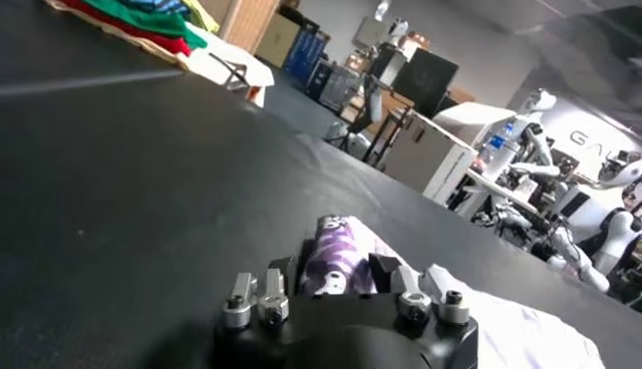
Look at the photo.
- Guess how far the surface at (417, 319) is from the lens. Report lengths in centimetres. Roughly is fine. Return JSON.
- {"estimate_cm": 15}
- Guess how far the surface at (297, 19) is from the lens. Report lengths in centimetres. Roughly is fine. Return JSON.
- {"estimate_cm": 666}
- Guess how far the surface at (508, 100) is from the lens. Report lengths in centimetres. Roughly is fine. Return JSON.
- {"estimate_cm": 625}
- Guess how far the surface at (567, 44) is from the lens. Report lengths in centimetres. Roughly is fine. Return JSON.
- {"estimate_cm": 580}
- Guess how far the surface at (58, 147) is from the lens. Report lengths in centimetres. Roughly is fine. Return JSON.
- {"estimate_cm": 23}
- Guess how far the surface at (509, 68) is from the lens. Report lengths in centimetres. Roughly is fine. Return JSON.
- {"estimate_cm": 612}
